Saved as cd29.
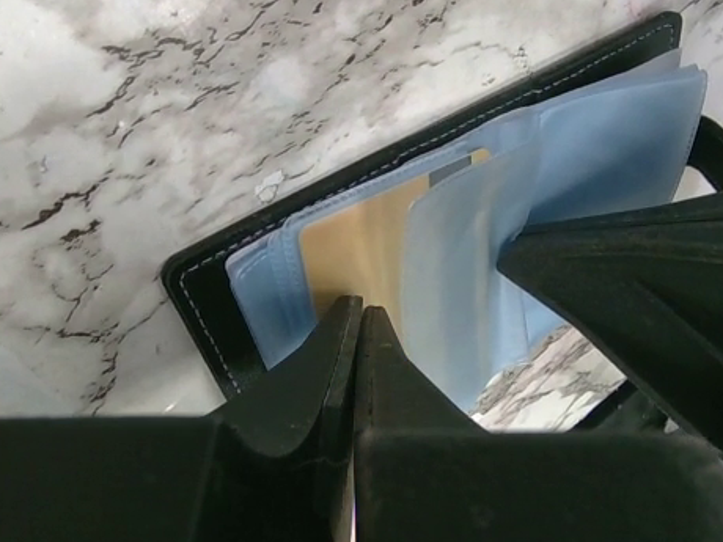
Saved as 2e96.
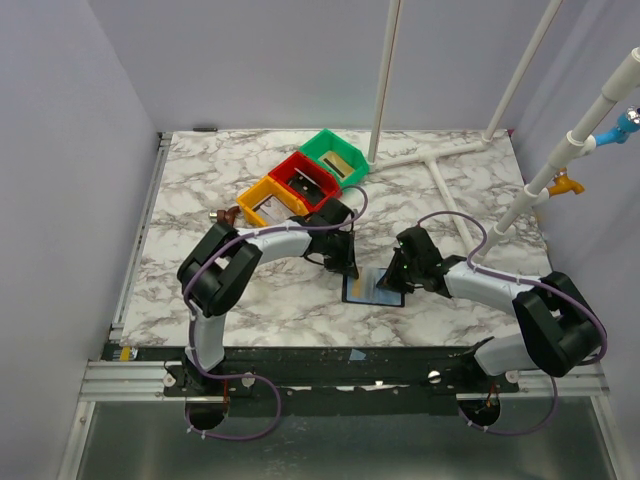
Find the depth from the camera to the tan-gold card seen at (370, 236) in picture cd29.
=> 14.7cm
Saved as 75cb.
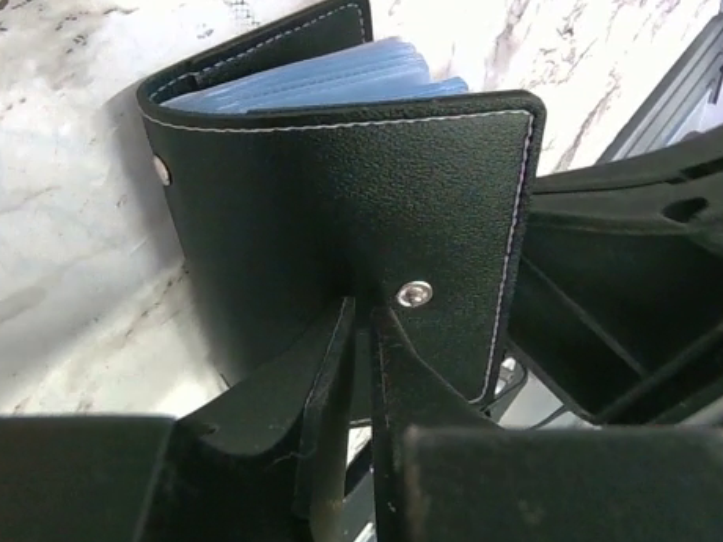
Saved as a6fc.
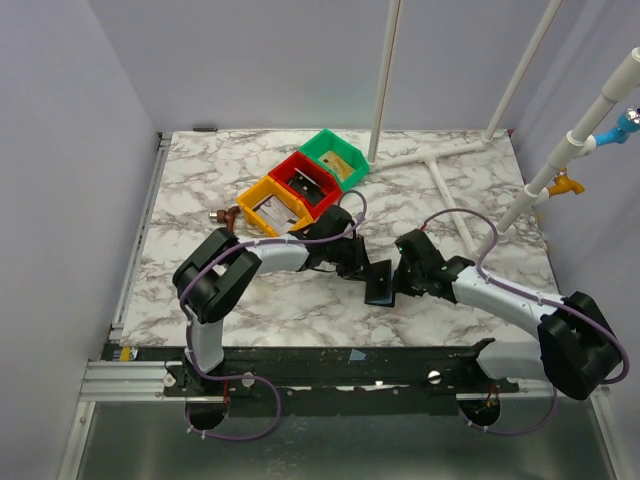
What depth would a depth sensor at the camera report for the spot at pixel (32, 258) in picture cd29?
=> 11.1cm
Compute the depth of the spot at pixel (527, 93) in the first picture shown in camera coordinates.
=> 15.5cm
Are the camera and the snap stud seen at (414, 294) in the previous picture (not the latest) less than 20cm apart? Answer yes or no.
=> yes
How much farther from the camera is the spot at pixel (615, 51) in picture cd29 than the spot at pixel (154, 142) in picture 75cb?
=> 4.0cm
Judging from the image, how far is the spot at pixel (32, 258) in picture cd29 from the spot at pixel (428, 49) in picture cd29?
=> 9.0cm
